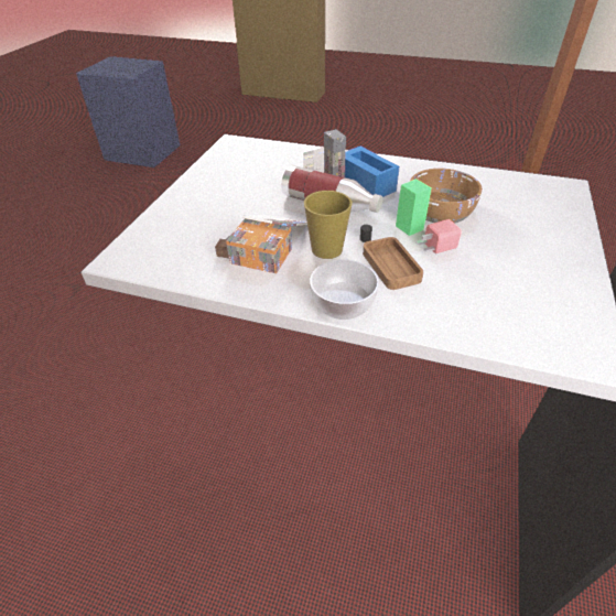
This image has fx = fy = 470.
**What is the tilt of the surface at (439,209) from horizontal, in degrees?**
84 deg

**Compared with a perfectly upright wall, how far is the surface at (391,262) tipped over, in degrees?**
90 deg

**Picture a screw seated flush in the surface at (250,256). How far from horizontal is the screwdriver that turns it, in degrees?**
0 deg

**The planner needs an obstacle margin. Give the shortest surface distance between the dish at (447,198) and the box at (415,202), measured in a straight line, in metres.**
0.011 metres

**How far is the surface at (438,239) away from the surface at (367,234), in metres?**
0.115 metres

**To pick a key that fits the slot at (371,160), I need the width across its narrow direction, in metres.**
0.030 metres

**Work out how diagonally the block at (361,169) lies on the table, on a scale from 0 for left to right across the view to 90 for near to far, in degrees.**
53 deg

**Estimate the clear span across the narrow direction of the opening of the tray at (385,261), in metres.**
0.051 metres

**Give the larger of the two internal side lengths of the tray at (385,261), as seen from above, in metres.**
0.097 metres

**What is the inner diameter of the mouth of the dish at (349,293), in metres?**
0.092 metres

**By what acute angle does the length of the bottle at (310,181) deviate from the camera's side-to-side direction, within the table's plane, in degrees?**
29 deg

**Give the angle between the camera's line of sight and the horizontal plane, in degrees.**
43 deg

